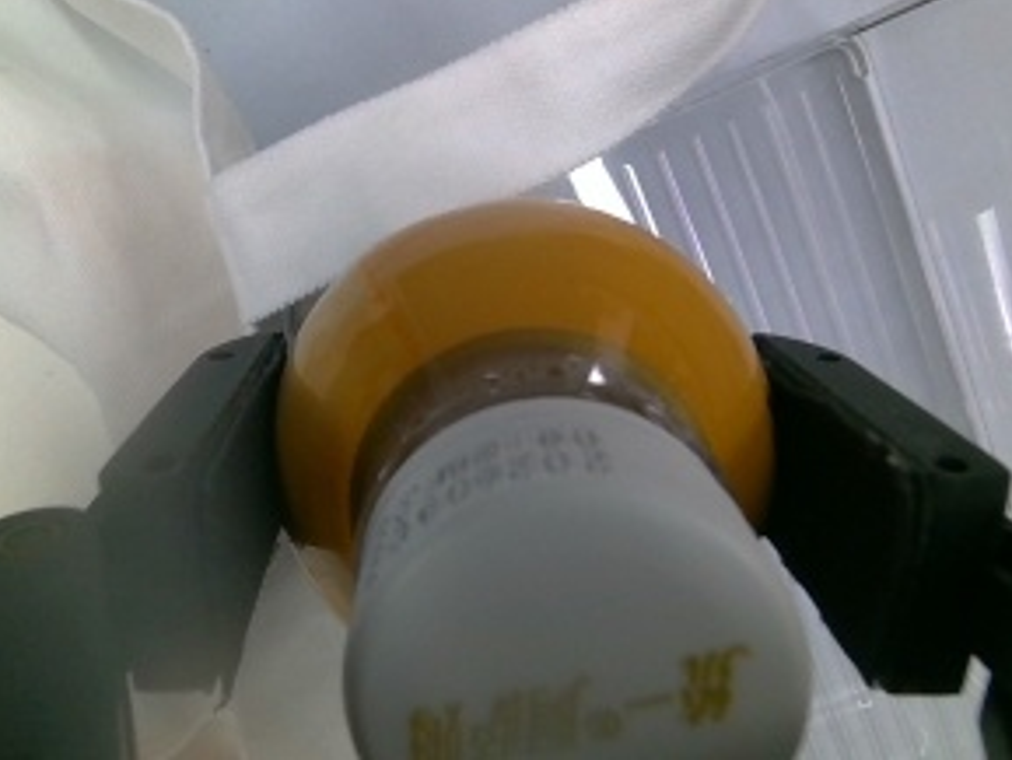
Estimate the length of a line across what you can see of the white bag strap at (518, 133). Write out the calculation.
Real size ≈ 2.3 cm
Edge pixels: (479, 51), (541, 180)
Apparent size = √((541 − 479)² + (180 − 51)²) = 143 px
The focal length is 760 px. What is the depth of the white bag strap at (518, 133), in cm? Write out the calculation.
Distance from the camera = focal length × real size ÷ apparent size = 760 × 2.3 ÷ 143 = 12.2 cm
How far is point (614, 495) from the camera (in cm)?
5.3
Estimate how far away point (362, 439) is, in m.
0.080
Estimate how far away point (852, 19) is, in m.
0.203
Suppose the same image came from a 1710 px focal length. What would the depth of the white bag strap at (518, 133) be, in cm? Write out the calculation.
Distance from the camera = focal length × real size ÷ apparent size = 1710 × 2.3 ÷ 143 = 27.5 cm
